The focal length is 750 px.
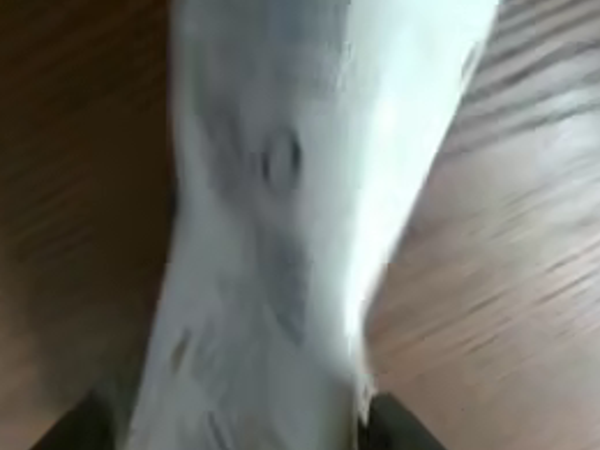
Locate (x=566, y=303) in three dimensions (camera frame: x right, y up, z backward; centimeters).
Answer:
(5.6, -1.6, -16.5)

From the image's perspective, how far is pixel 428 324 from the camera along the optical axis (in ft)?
0.53

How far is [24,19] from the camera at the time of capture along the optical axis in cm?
11.6

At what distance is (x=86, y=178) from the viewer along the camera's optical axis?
13.1cm

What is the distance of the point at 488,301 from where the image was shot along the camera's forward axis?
160mm

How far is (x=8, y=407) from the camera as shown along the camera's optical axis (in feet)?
0.49

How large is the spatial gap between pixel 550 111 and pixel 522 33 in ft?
0.06

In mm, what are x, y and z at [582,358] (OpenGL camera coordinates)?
(61, -29, -173)

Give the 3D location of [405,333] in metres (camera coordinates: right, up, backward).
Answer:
(0.021, -0.022, -0.160)

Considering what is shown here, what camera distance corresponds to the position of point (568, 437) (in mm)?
183

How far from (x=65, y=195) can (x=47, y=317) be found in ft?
0.09

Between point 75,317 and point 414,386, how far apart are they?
0.07 metres

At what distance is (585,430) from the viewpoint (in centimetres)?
18.4

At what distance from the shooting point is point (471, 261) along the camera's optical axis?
15.5 centimetres

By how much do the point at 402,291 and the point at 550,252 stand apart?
0.03m

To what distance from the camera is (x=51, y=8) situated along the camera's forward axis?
0.380 feet
